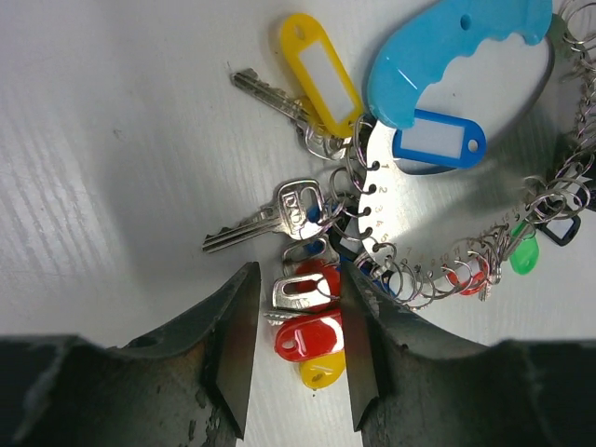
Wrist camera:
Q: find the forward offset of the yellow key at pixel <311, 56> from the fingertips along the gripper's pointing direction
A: Moving straight along its axis, the tool tip reaches the level of the yellow key at pixel <311, 56> after 5.1 cm.
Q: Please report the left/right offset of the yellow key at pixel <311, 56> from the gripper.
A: The sideways correction needed to align the end effector with the yellow key at pixel <311, 56> is 0.6 cm to the right.
